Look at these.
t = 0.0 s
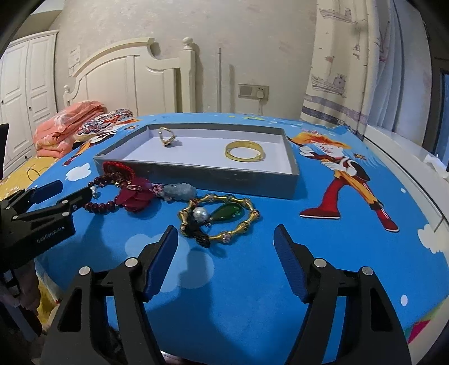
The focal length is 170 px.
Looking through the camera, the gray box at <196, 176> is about 0.190 m away.
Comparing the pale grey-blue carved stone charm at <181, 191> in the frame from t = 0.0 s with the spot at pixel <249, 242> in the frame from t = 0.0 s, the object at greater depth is the pale grey-blue carved stone charm at <181, 191> in the frame from t = 0.0 s.
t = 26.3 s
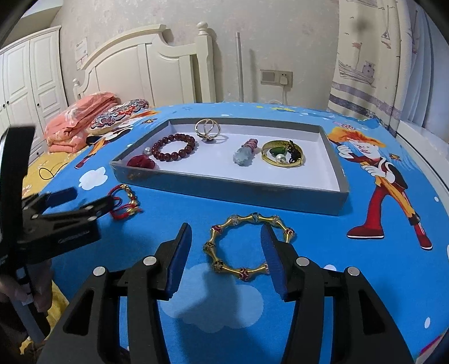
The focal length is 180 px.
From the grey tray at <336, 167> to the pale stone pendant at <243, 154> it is 0.121 m.
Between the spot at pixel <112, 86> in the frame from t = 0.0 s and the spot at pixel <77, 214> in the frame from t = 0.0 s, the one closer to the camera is the spot at pixel <77, 214> in the frame from t = 0.0 s.
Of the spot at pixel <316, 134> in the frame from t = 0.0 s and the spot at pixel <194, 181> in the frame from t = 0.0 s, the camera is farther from the spot at pixel <316, 134> in the frame from t = 0.0 s.
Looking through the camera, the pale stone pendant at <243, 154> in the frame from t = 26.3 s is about 0.232 m away.
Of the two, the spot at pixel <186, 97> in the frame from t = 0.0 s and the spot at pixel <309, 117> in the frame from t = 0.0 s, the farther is the spot at pixel <186, 97> in the frame from t = 0.0 s.
